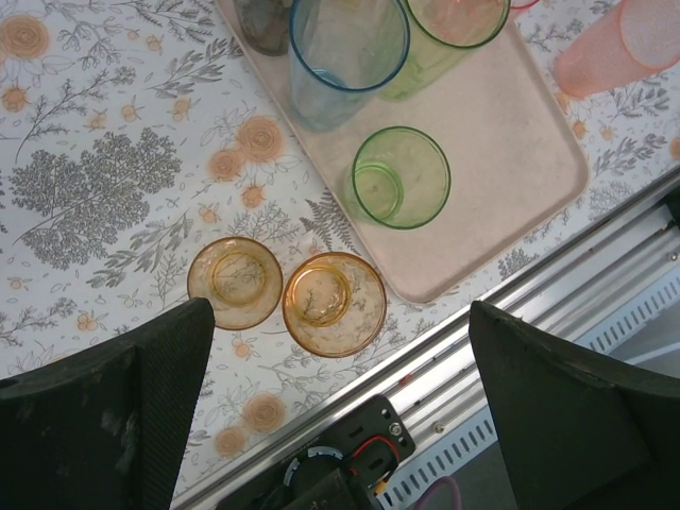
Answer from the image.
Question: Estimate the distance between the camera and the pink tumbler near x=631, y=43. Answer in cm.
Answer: 37.1 cm

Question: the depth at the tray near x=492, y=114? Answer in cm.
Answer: 44.8 cm

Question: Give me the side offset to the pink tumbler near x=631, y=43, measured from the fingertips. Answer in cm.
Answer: 26.1 cm to the right

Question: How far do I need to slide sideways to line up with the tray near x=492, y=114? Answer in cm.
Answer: 16.4 cm to the right

